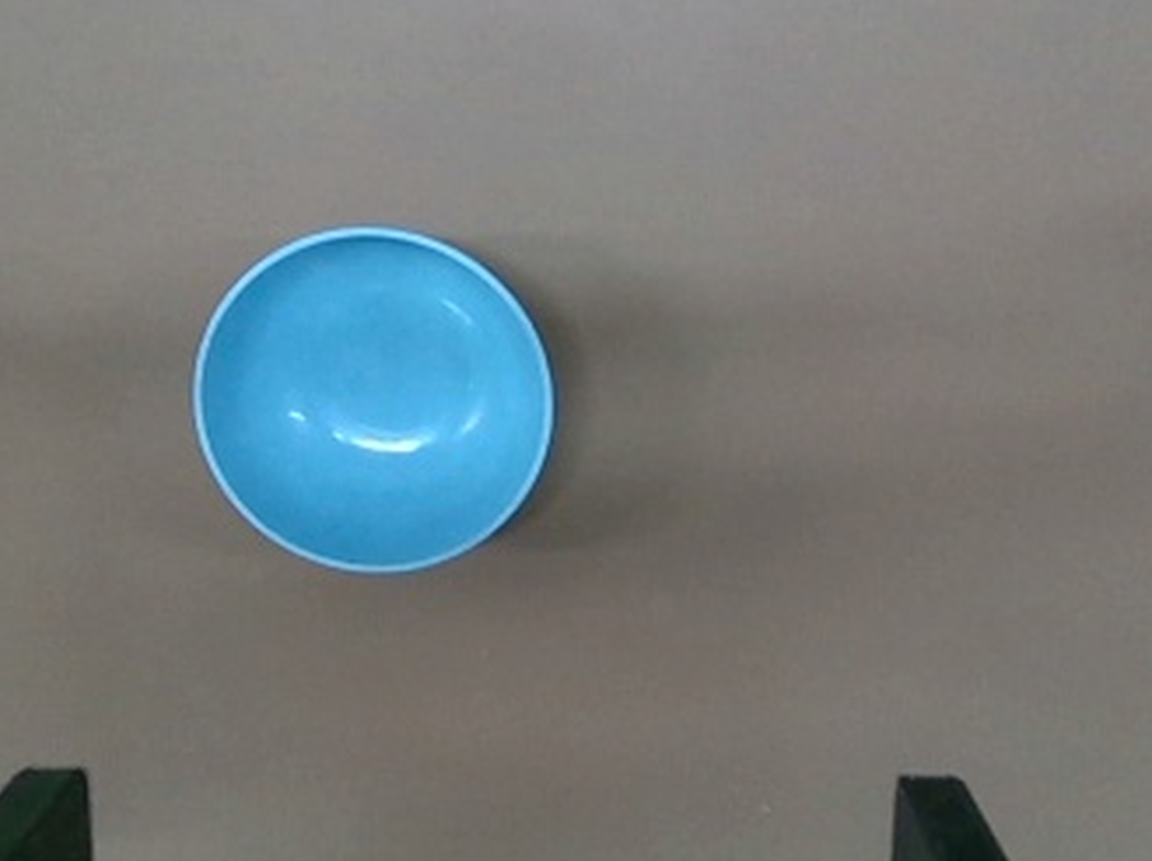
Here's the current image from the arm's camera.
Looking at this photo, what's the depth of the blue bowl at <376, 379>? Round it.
Approximately 56 centimeters

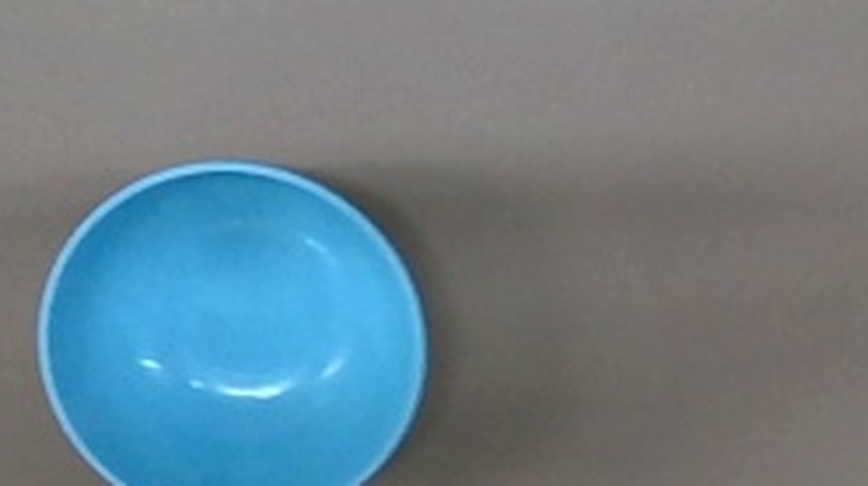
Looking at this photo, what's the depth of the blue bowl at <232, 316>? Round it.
Approximately 52 centimeters

